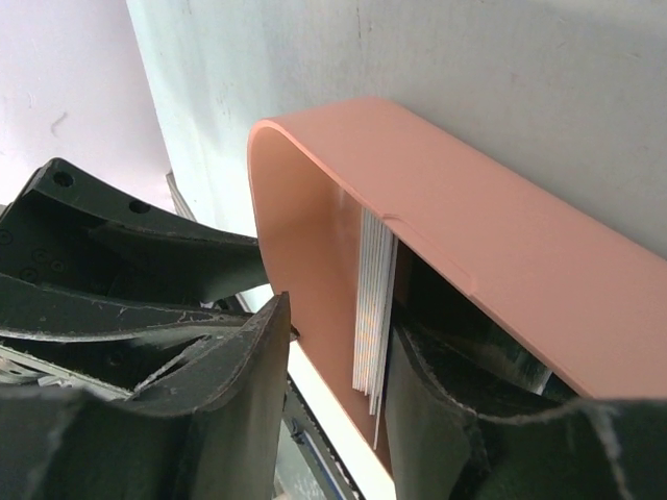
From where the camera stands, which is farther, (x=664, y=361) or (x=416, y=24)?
(x=416, y=24)

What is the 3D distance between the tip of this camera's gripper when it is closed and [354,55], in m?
0.085

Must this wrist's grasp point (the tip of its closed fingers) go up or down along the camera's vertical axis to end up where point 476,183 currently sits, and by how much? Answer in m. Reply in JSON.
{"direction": "up", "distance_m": 0.032}

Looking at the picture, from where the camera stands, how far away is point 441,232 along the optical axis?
90mm

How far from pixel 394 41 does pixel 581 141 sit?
0.218ft

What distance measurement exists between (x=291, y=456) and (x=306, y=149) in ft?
1.950

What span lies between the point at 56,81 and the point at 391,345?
609 mm

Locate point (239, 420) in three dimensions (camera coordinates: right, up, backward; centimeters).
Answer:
(-1.5, -2.7, -7.2)

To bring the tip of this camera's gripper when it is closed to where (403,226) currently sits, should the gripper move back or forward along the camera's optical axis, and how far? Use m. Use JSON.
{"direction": "back", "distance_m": 0.058}

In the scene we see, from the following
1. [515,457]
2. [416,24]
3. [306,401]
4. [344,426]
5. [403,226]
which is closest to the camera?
[515,457]

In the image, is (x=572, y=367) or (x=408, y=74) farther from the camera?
(x=408, y=74)

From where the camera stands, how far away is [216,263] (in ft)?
0.682

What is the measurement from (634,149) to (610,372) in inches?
1.81

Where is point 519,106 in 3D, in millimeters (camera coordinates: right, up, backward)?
(44, 34, -105)

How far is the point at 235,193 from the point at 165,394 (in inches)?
12.59

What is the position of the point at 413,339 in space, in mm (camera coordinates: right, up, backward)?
(18, -20, -102)

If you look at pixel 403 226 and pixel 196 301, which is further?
pixel 196 301

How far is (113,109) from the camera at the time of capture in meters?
0.610

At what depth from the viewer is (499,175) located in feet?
0.348

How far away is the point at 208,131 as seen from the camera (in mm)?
378

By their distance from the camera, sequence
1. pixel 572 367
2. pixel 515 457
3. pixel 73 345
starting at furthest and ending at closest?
pixel 73 345 → pixel 572 367 → pixel 515 457

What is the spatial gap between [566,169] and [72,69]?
626 mm

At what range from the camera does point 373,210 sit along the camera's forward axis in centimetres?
9.7

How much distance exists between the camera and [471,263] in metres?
0.084

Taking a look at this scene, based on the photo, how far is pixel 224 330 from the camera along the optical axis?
0.574ft

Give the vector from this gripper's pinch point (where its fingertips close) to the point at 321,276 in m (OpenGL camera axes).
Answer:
(-0.005, 0.006, -0.041)

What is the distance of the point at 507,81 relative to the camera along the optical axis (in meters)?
0.106
